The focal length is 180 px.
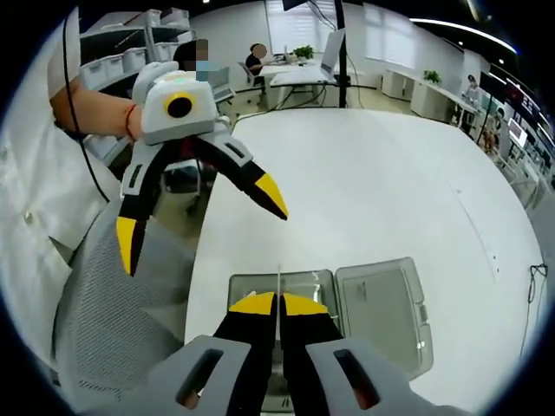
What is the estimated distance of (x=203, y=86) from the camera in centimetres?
12.1

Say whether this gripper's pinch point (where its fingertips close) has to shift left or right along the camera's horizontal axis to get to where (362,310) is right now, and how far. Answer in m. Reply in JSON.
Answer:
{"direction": "right", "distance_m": 0.090}

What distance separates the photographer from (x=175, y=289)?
0.739ft

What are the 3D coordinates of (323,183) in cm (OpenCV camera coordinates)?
(8.5, -5.6, 34.1)

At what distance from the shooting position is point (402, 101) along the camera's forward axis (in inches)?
116.49

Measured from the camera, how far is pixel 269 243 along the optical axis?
270 millimetres

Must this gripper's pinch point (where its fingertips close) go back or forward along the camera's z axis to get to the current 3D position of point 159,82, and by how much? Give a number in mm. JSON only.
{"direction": "back", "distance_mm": 23}

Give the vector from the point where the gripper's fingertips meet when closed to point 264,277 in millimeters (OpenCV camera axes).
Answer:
(-19, 11, 69)

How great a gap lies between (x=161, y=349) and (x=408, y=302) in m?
0.331

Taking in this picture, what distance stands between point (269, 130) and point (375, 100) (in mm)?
3737

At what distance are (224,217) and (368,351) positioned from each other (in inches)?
11.67

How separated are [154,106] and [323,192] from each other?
0.951 ft

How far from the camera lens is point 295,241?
268 millimetres

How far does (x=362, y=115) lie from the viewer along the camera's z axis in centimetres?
55.7

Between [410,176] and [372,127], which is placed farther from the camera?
[372,127]

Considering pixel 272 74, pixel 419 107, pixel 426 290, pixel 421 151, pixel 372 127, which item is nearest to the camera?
pixel 426 290

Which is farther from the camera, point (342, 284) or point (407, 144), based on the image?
point (407, 144)

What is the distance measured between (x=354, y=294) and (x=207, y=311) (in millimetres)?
188

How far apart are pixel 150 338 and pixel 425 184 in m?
0.579

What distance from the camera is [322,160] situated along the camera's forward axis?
388 millimetres

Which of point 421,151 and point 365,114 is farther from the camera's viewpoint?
point 365,114

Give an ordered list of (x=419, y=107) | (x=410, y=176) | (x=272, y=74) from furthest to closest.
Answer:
(x=419, y=107)
(x=272, y=74)
(x=410, y=176)

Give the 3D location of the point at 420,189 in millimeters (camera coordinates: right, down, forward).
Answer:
(305, -49, 306)

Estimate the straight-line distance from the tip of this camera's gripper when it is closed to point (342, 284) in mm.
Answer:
93

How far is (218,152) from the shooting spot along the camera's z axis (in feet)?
0.582

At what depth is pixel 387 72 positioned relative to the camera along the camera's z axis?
2.771 metres

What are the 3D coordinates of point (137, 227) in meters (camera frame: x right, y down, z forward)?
(-0.117, 0.013, 0.120)
